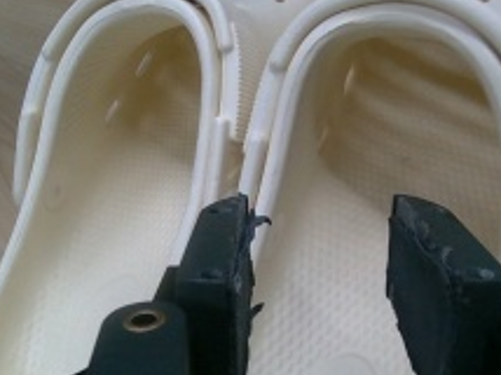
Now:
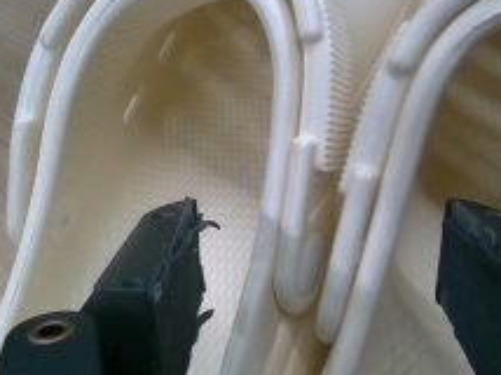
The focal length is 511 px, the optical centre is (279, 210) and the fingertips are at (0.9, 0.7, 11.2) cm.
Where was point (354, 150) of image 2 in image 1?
[251, 123]
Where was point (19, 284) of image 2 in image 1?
[19, 239]
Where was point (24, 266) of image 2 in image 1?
[24, 224]
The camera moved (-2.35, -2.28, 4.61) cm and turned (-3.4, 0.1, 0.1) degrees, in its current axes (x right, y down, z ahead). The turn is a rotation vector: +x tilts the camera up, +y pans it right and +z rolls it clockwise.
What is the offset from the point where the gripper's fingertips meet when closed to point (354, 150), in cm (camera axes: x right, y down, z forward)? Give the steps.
In image 1: (251, 123)
Lens distortion: small
With the camera's turn undone = (251, 123) rotated by (3.4, -0.1, -0.1) degrees = (250, 91)
Parallax in x = 250 - 354 = -104 px
Pixels from centre = 250 - 279 = -29 px
Depth = (focal length × move right - pixels from centre × move ahead) / parallax = (511 × (-2.35) - (-29) × 4.61) / (-104) = (-1200.85 - (-133.69)) / (-104) = -1067.16 / (-104) = 10.3 cm
Right of the camera = (x - centre x) × depth / focal length = (354 - 279) × 10.3 / 511 = 1.5 cm
Down from the camera = (y - centre y) × depth / focal length = (150 - 210) × 10.3 / 511 = -1.2 cm
From the fingertips = (right, down, depth) - fingertips = (1.5, -1.2, 10.3) - (0.9, 0.7, 11.2) = (0.6, -1.9, -0.9) cm
Between the fingers? no
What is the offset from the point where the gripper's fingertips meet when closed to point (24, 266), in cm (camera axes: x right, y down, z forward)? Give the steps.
In image 1: (24, 224)
Lens distortion: small
With the camera's turn undone = (24, 224) rotated by (3.4, -0.1, -0.1) degrees = (23, 194)
Parallax in y = 194 - 266 = -72 px
Pixels from centre = 194 - 210 = -16 px
Depth = (focal length × move down - pixels from centre × move ahead) / parallax = (511 × (-2.28) - (-16) × 4.61) / (-72) = (-1165.08 - (-73.76)) / (-72) = -1091.32 / (-72) = 15.2 cm
Right of the camera = (x - centre x) × depth / focal length = (24 - 279) × 15.2 / 511 = -7.6 cm
Down from the camera = (y - centre y) × depth / focal length = (266 - 210) × 15.2 / 511 = 1.7 cm
From the fingertips = (right, down, depth) - fingertips = (-7.6, 1.7, 15.2) - (0.9, 0.7, 11.2) = (-8.5, 1.0, 4.0) cm
Between the fingers? no
